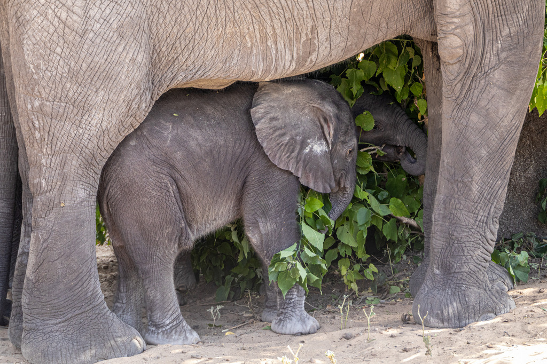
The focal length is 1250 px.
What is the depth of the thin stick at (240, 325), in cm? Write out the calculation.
Edges: (222, 332), (254, 319)
Real span ≈ 23.3 cm
Span in the image = √((254 - 222)² + (332 - 319)²) = 35 px
Depth = focal length · real span / span in the image = 1250 · 23.3 / 35 = 832.1 cm
